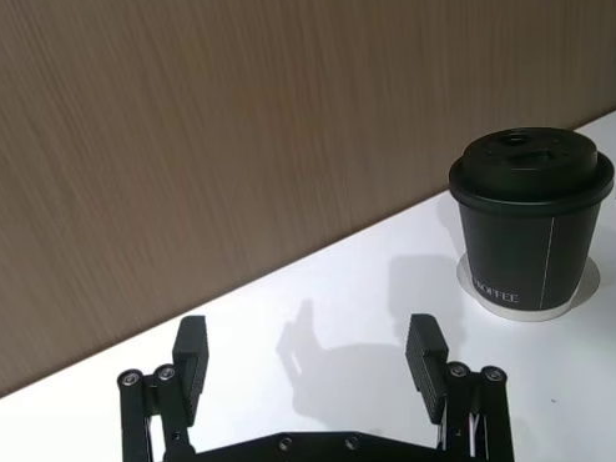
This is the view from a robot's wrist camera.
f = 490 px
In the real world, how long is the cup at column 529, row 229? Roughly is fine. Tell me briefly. Looks like 12 centimeters.
